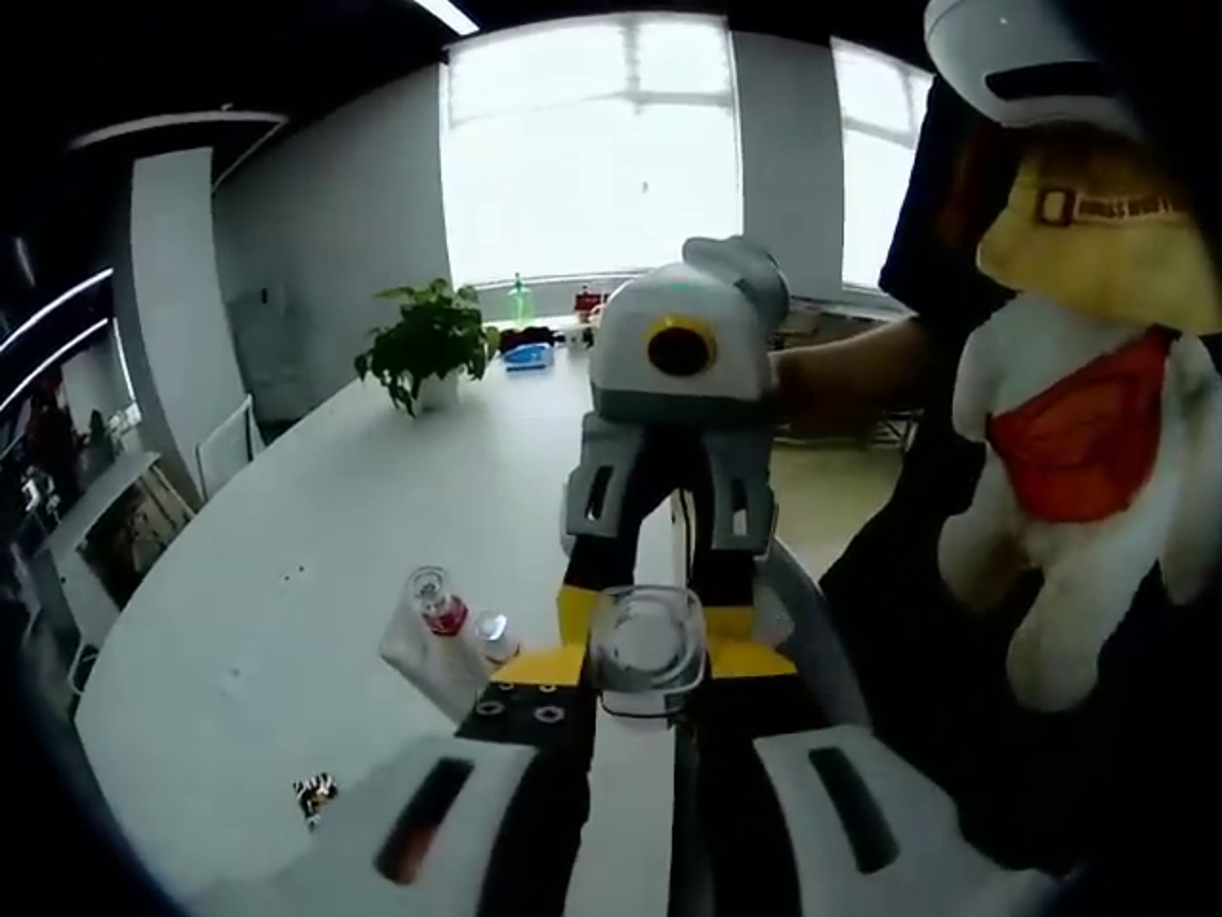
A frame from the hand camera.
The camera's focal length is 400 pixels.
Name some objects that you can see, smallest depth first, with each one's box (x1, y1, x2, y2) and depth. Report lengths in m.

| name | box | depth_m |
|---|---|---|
| green potted plant | [355, 279, 489, 416] | 0.878 |
| green bottle | [510, 273, 535, 327] | 1.725 |

